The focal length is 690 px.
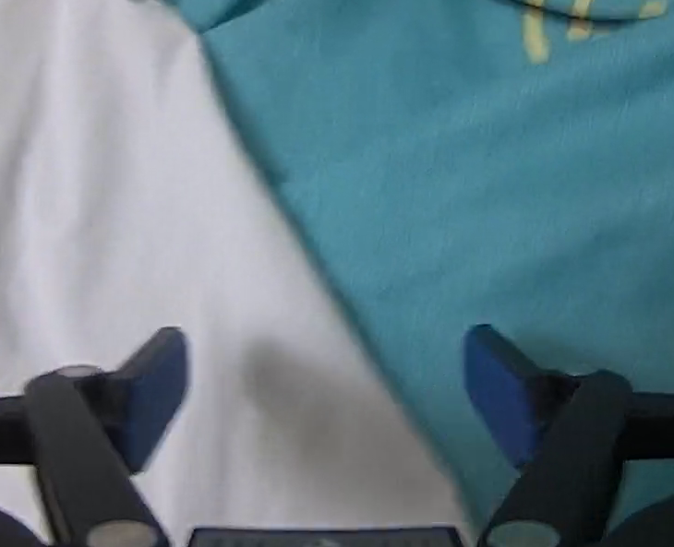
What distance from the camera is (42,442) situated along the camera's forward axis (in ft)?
0.247

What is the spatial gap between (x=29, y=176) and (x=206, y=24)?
0.088 m

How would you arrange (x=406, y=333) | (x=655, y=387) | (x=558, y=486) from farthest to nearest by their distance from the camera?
(x=406, y=333)
(x=655, y=387)
(x=558, y=486)

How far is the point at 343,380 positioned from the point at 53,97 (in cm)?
14.4

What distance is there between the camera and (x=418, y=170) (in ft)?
0.663

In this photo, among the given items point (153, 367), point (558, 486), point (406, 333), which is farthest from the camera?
point (406, 333)

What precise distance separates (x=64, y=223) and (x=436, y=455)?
135 mm

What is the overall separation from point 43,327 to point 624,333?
0.554 feet

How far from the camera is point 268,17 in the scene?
23.8 cm

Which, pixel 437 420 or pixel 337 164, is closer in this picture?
pixel 437 420

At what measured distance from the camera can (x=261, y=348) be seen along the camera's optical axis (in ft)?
0.622

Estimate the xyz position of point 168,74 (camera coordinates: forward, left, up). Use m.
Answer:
(0.220, 0.057, 0.067)

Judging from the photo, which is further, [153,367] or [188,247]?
[188,247]

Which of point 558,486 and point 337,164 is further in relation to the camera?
point 337,164

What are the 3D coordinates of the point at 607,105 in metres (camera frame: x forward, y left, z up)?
(0.188, -0.081, 0.048)

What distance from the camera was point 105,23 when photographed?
233 mm

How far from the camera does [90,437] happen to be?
0.078m

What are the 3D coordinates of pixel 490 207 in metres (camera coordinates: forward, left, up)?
(0.192, -0.044, 0.018)

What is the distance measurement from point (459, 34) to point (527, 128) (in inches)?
2.13

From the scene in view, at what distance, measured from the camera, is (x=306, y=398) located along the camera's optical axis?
18.3 centimetres

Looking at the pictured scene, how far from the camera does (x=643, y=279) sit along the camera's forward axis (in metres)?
0.173

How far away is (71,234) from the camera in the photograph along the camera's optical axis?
209mm

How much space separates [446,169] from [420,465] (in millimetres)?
86
